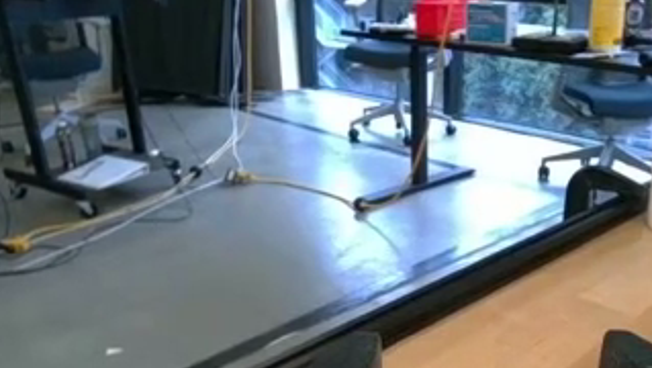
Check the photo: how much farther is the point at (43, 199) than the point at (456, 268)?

about 2.95 metres

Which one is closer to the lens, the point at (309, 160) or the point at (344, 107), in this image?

the point at (309, 160)

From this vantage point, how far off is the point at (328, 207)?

about 3.11 metres

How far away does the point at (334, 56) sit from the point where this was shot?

about 5.01 metres

